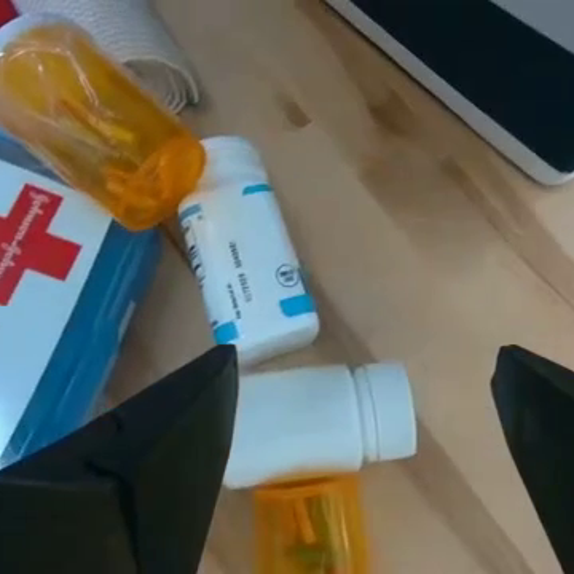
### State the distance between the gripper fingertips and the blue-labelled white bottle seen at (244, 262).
about 0.087 m

